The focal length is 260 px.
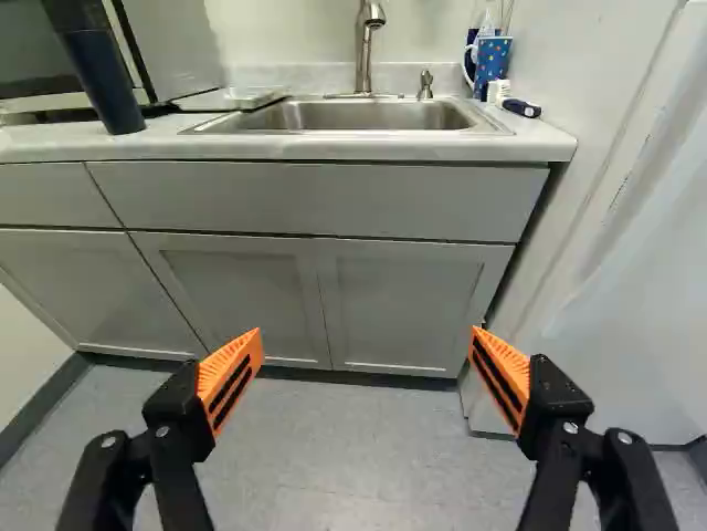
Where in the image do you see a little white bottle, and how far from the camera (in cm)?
[497, 91], 69.2 cm

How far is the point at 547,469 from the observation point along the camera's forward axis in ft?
0.29

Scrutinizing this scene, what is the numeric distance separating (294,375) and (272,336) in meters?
0.24

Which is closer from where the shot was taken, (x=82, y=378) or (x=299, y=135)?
(x=299, y=135)

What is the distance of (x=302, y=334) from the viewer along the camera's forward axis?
837 mm

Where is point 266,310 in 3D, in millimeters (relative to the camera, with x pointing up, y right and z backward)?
(-97, -282, -770)

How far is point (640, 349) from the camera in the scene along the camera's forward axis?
53.6cm

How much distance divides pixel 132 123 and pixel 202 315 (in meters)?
0.53

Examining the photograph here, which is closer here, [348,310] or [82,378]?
[348,310]

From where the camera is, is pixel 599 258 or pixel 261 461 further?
pixel 261 461

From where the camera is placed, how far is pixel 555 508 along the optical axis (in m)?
0.08

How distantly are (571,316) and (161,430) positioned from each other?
0.60 meters

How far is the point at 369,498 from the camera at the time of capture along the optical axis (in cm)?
73.5

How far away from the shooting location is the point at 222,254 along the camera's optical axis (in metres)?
0.65

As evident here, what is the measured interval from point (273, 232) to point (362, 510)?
0.78 meters

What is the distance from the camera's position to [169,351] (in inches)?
38.64

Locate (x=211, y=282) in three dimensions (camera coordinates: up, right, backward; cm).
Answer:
(-1.5, -41.1, -71.2)

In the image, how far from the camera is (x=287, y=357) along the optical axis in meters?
0.92
